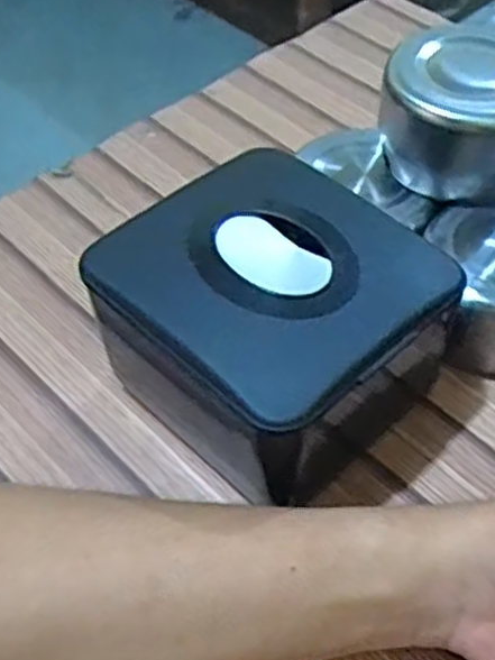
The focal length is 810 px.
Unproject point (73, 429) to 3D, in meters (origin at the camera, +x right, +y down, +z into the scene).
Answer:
(-0.082, 0.048, 0.392)

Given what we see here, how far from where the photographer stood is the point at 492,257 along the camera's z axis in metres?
0.385

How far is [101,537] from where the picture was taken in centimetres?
28.9

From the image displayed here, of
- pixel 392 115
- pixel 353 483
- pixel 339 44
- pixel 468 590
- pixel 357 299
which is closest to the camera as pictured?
pixel 468 590

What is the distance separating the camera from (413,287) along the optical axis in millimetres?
326

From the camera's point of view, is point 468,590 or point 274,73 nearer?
point 468,590

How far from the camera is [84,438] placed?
388mm

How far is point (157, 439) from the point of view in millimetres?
385

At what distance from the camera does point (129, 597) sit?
0.278m

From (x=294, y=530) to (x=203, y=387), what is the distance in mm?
68

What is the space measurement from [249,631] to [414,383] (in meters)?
0.162

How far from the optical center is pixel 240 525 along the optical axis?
0.297 metres

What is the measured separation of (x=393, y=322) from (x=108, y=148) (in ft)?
0.863

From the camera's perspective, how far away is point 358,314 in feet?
1.032

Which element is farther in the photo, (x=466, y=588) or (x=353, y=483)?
(x=353, y=483)

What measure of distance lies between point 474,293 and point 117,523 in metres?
0.206

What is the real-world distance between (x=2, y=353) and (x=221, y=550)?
19.0 centimetres

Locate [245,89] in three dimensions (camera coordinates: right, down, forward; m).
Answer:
(0.000, -0.166, 0.579)

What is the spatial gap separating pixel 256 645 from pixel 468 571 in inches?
3.17

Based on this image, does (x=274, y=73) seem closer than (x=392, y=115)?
No

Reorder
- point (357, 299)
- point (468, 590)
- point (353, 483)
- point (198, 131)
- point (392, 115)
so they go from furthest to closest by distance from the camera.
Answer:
point (198, 131), point (392, 115), point (353, 483), point (357, 299), point (468, 590)

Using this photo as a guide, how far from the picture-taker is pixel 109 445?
1.262ft

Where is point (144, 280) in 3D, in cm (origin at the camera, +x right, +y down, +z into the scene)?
(-4.1, -2.0, 33.3)
